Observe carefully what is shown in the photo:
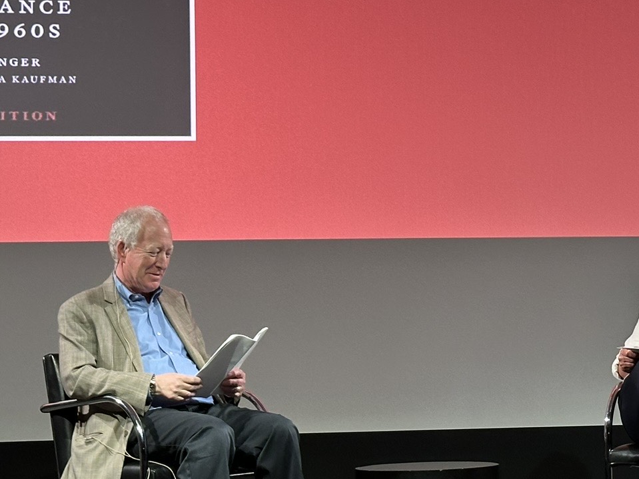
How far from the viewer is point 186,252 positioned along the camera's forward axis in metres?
4.46

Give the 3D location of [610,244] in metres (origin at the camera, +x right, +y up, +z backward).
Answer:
(0.94, -0.02, -4.60)

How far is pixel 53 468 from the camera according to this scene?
14.5 ft

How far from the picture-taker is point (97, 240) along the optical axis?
168 inches

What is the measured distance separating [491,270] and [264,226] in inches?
30.2

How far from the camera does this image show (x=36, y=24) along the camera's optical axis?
4.24 meters

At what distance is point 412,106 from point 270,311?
2.58 ft

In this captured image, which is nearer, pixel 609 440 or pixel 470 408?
pixel 609 440

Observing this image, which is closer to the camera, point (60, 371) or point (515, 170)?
point (60, 371)

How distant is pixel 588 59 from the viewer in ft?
14.4

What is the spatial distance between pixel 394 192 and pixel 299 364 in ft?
2.08

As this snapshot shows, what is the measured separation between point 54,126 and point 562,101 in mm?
1542

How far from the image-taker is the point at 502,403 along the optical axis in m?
4.55

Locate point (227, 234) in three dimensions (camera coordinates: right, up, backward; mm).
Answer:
(-274, 15, -4272)

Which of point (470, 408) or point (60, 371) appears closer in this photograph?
point (60, 371)

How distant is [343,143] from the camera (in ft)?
14.2

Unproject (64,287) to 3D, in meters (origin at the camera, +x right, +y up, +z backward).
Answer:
(-0.78, -0.15, -4.40)

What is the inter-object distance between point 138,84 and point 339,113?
0.61 m

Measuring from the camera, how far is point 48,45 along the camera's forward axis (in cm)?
423

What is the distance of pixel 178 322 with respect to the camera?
3.84 m

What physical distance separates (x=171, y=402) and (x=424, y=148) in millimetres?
1205
